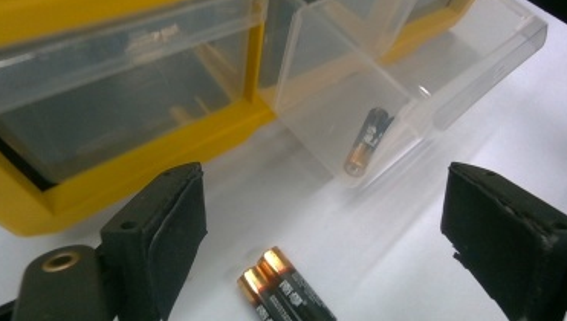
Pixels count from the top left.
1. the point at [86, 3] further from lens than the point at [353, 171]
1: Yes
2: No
2: No
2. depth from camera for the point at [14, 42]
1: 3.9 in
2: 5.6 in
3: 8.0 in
1: 3.9 in
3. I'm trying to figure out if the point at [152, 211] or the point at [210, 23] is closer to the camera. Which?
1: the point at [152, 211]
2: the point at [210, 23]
1: the point at [152, 211]
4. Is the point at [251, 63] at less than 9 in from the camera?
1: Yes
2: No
1: Yes
